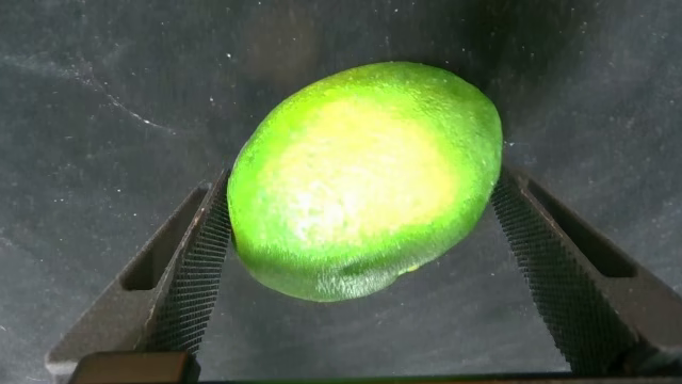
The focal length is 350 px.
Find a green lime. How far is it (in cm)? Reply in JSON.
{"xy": [366, 171], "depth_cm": 7.1}
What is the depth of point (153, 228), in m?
0.149
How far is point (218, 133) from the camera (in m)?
0.125
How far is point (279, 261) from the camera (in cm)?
7.5
